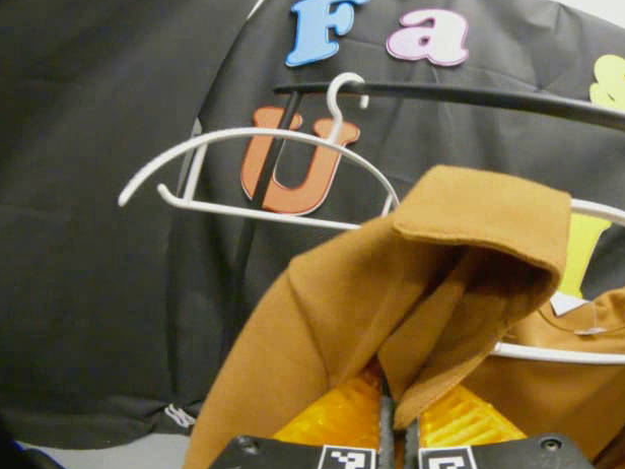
Of the point at (534, 372) and the point at (489, 159), the camera is closer to the point at (534, 372).
Ranking the point at (371, 283) and the point at (322, 9) by depth, the farther comes out as the point at (322, 9).
In camera coordinates, the point at (500, 122) has a depth of 23 in.
From the lens, the point at (191, 84) is about 29 in away.
The point at (301, 319) has a depth from the camera of 5 in.
In the real scene, the point at (489, 159) and the point at (322, 9) are separated by 27 in, point to point.
